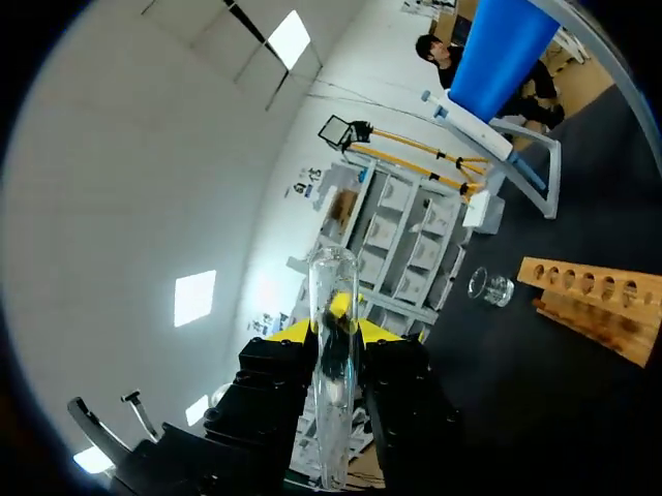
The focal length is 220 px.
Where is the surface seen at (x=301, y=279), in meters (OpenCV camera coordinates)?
(-0.406, 0.458, 2.588)

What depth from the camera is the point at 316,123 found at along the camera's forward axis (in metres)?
2.461

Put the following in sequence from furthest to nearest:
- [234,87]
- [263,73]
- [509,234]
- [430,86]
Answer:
[430,86] > [263,73] > [234,87] > [509,234]

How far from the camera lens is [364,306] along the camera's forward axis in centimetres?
194.1

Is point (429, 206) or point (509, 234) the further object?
point (429, 206)

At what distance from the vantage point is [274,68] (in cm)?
171.7

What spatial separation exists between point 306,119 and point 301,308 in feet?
7.475

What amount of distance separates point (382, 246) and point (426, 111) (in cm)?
175.1

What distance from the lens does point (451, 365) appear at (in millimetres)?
432

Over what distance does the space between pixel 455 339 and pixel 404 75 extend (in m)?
2.989

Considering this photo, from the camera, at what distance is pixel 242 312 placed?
2.855 m

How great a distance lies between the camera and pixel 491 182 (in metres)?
0.511

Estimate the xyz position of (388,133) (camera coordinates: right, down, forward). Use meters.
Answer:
(0.503, -1.021, 1.849)

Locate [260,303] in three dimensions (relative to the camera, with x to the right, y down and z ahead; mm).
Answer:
(-1021, 841, 2769)

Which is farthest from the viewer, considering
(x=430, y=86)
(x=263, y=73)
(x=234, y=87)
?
(x=430, y=86)

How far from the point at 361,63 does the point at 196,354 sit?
4.605 metres

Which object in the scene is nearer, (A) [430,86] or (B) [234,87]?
(B) [234,87]

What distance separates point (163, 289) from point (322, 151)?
90.88 inches

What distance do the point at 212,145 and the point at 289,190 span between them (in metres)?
1.157

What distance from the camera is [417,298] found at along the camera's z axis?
1809mm

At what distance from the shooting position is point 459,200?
65.87 inches

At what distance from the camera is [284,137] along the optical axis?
8.318ft

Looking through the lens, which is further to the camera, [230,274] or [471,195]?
[230,274]
